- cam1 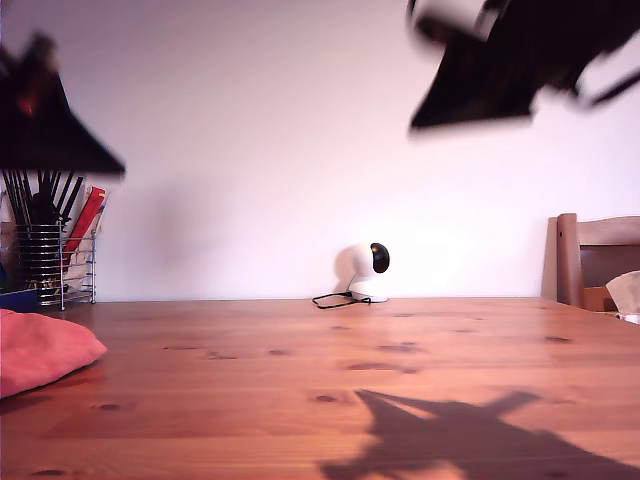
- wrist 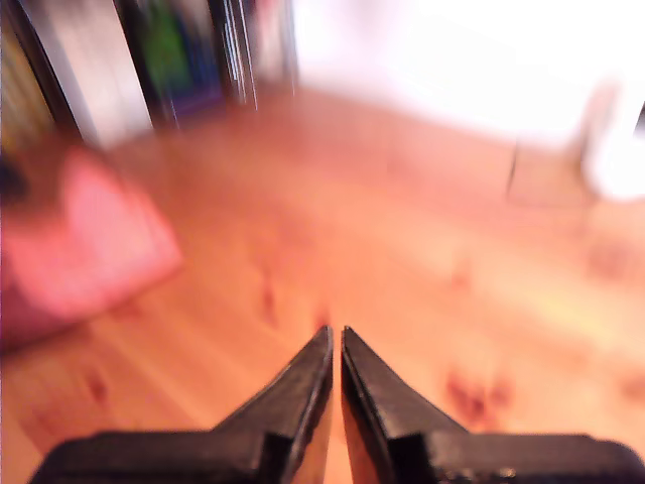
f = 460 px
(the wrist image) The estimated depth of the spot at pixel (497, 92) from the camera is 65cm.
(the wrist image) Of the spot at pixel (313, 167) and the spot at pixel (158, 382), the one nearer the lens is the spot at pixel (158, 382).
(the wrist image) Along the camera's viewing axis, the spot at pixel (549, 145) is 64cm out.
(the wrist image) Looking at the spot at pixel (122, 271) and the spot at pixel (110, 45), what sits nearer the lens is the spot at pixel (122, 271).
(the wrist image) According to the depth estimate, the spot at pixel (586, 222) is 51cm from the camera.
